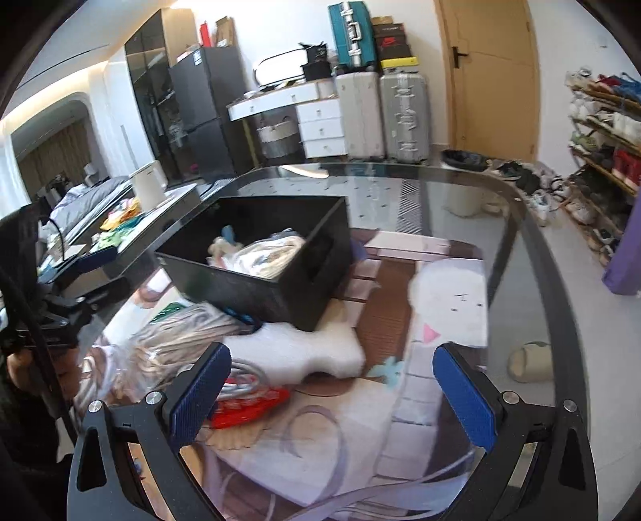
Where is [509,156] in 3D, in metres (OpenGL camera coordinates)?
(1.686, 1.147, -1.677)

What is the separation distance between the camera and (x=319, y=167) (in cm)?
55.5

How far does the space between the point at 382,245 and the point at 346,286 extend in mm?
74

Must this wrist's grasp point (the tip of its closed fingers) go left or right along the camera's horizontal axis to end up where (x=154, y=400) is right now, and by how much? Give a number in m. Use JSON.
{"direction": "left", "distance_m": 0.060}

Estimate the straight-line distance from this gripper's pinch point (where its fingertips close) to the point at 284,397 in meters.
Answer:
0.06

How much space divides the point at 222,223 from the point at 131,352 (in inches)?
8.00

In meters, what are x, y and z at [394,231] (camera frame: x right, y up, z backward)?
(0.079, 0.059, -0.307)

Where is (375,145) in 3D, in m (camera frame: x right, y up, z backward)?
(0.324, 0.993, -1.647)

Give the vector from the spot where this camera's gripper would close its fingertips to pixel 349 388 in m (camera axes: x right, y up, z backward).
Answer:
(0.011, -0.042, -0.033)

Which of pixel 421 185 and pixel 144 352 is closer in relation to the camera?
pixel 144 352

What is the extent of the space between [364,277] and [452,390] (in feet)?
0.55

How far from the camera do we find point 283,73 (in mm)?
1634

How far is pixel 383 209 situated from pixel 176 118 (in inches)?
110.05

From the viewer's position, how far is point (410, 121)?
1408mm

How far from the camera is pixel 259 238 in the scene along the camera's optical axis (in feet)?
0.95

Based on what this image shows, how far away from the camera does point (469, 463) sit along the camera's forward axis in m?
0.10

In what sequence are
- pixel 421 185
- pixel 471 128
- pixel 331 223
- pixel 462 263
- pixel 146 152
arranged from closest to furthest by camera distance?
pixel 331 223
pixel 462 263
pixel 421 185
pixel 471 128
pixel 146 152

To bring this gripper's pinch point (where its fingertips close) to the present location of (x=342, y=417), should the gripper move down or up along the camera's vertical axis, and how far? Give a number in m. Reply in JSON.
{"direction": "down", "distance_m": 0.058}

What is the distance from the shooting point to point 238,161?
2.05m

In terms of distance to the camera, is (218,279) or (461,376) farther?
(218,279)

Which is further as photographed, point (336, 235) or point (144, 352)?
point (336, 235)

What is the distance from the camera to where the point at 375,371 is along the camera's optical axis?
16.9cm

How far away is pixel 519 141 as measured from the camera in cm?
152.1

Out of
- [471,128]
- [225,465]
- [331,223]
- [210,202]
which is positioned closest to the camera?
[225,465]

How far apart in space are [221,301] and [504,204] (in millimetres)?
442

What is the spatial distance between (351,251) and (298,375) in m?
0.14

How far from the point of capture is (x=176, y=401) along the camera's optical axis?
2.38 inches
